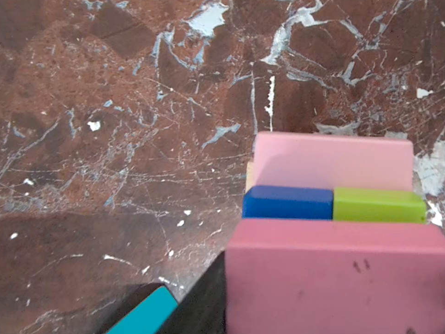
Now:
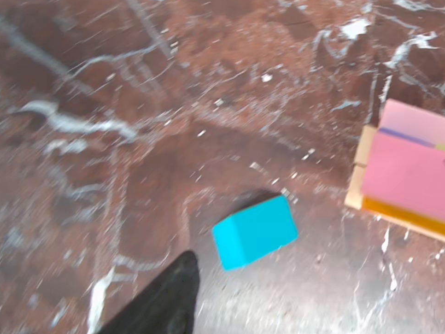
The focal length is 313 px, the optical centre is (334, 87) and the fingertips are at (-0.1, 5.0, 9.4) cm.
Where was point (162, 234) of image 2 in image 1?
out of view
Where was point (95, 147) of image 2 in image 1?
out of view
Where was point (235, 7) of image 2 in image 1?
[14, 28]
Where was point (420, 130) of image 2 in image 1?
[313, 172]
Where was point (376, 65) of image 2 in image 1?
[250, 65]
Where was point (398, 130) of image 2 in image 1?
[280, 187]
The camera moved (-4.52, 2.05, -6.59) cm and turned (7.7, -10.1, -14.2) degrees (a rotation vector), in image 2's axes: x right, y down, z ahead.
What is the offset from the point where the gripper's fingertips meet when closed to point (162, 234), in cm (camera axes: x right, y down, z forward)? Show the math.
Match in image 1: out of view, so can't triangulate
Depth by eye ~ 23.2 cm
Right of the camera ~ -12.8 cm
Down from the camera ~ 10.2 cm
Offset = (right, down, depth) - fingertips = (-12.8, 10.2, 23.2) - (-0.1, 5.0, 9.4) = (-12.7, 5.2, 13.8) cm
Between the fingers? no
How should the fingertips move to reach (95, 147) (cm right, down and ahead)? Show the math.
Match in image 1: out of view, so can't triangulate
Depth by eye ~ 25.4 cm
Right of the camera ~ -19.5 cm
Down from the camera ~ 4.5 cm
Offset = (right, down, depth) - fingertips = (-19.5, 4.5, 25.4) - (-0.1, 5.0, 9.4) = (-19.4, -0.5, 16.0) cm
Between the fingers? no
